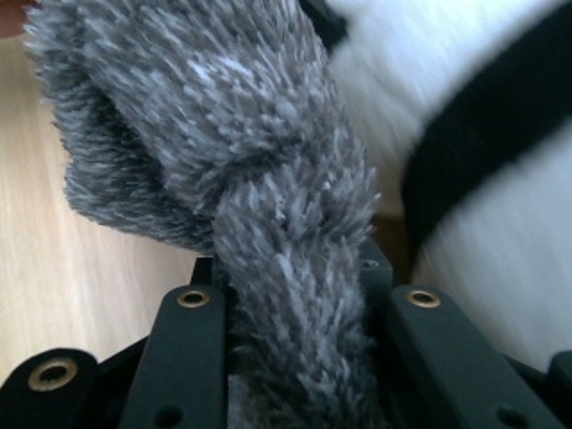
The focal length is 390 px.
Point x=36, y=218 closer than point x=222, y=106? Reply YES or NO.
NO

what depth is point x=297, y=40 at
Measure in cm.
7cm

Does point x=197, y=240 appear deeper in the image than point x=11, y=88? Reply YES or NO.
NO

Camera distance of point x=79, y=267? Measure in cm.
19cm

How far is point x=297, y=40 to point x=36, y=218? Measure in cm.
19cm

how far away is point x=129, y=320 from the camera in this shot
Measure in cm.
18cm

